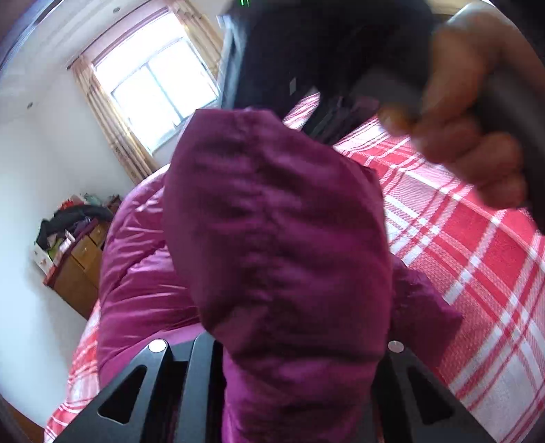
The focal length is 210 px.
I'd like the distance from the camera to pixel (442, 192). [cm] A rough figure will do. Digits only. 15
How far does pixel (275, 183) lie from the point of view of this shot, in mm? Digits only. 55
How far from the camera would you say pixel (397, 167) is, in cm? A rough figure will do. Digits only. 22
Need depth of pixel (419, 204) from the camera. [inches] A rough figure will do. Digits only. 6
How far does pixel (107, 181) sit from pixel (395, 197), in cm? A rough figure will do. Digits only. 252
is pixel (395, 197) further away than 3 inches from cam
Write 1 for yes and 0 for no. 1
